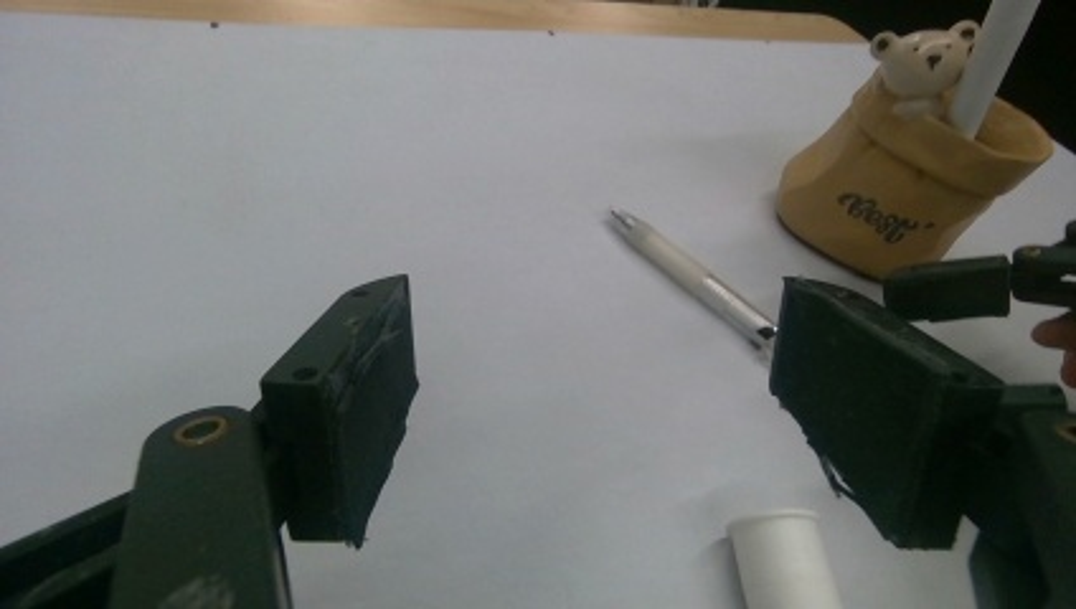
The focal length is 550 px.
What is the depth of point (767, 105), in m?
0.376
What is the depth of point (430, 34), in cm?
33.6
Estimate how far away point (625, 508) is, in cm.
17.0
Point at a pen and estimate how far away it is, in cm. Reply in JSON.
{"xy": [671, 260], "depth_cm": 23.9}
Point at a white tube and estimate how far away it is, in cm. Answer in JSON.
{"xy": [785, 577], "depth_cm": 14.4}
